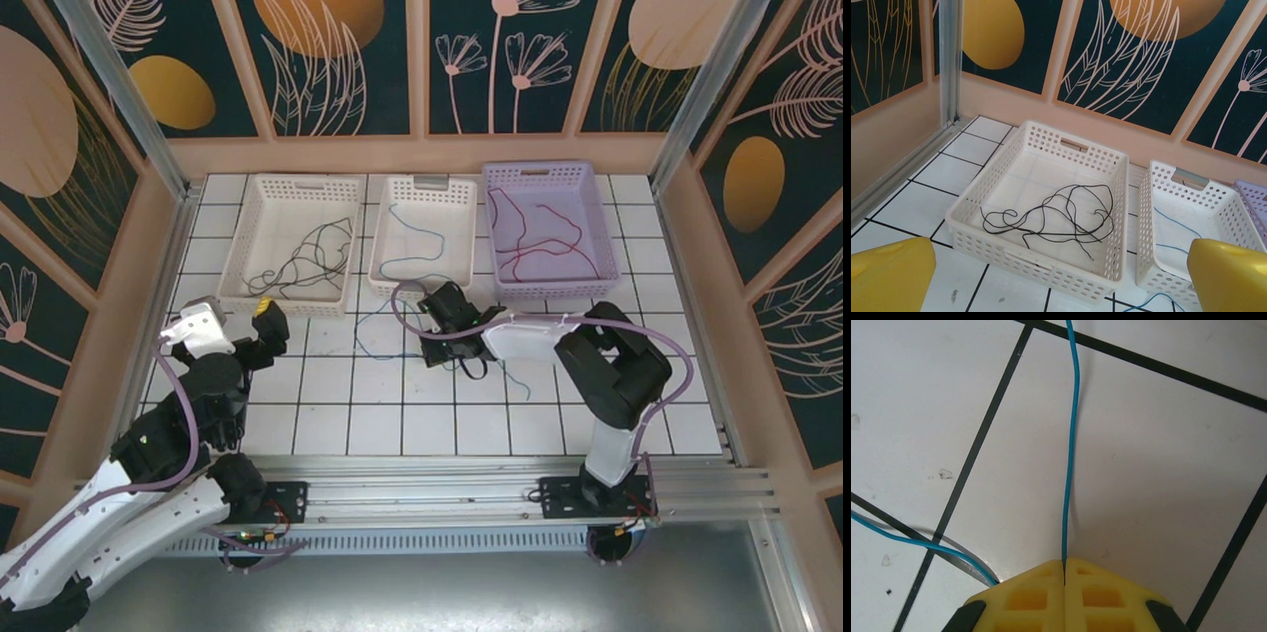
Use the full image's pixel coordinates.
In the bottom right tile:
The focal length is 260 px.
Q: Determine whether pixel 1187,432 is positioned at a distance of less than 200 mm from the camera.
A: Yes.
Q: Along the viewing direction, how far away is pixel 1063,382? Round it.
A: 10 cm.
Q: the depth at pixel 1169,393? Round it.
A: 9 cm.
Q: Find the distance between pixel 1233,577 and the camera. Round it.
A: 8 cm.
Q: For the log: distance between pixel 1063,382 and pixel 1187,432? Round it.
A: 5 cm.
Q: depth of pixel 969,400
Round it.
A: 10 cm.
